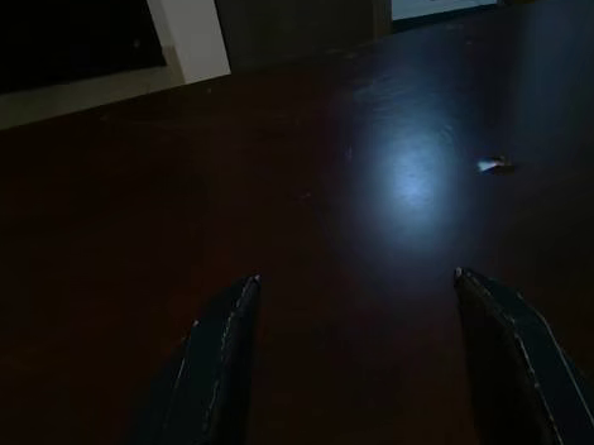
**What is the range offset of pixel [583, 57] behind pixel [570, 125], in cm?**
7

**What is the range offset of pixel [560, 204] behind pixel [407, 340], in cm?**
6

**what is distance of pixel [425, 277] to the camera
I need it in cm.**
29

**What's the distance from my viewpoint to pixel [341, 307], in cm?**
28

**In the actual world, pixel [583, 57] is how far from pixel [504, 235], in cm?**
25

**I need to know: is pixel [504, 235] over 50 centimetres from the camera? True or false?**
false

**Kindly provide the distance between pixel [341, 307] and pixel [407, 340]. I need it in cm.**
4

